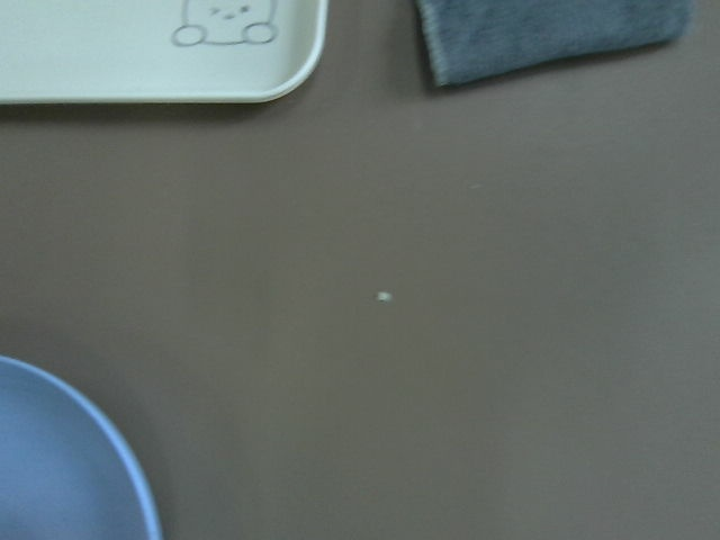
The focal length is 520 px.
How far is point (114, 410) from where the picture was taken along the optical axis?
28.4 centimetres

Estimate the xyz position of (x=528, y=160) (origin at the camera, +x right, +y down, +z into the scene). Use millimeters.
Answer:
(84, -54, 261)

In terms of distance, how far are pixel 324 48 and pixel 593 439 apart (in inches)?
9.49

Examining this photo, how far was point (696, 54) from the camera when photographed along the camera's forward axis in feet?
0.831

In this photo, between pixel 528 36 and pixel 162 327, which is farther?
pixel 162 327

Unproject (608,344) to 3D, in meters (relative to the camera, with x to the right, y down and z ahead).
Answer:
(0.117, 0.036, 0.248)

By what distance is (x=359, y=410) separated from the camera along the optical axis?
264 millimetres

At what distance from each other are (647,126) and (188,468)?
0.291 meters

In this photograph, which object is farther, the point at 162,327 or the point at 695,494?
the point at 162,327

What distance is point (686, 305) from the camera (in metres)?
0.244

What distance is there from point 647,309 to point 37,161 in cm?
34.1

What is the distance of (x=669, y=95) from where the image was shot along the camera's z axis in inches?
9.98

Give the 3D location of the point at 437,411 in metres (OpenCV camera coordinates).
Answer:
(0.037, 0.071, 0.258)

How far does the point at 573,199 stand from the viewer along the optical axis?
256 millimetres

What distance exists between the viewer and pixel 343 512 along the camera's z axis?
0.854 feet

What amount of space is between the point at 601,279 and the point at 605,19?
124 millimetres

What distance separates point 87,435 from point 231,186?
0.150 meters

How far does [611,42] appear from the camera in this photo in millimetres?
251

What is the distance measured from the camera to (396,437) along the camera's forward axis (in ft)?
0.851

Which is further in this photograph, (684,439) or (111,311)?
(111,311)

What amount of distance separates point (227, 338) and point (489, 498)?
0.155m
